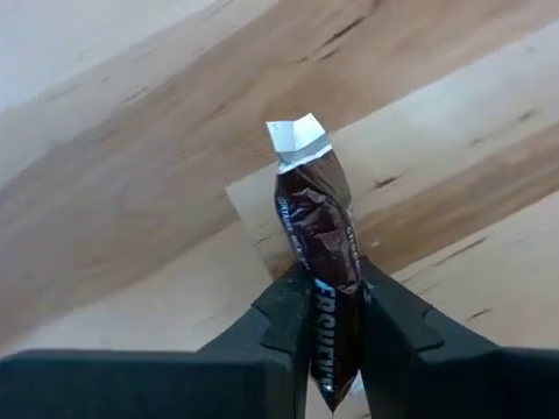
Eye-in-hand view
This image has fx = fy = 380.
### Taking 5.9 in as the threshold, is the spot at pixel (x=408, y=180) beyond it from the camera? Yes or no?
No

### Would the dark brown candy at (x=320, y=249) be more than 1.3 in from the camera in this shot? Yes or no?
Yes

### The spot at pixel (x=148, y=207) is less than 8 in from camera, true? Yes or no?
Yes

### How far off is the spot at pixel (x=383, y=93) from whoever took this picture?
Approximately 3.6 in

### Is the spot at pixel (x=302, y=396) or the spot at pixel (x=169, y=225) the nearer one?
The spot at pixel (x=302, y=396)

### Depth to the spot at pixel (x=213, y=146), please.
Approximately 3.8 in

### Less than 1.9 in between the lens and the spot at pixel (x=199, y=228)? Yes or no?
No

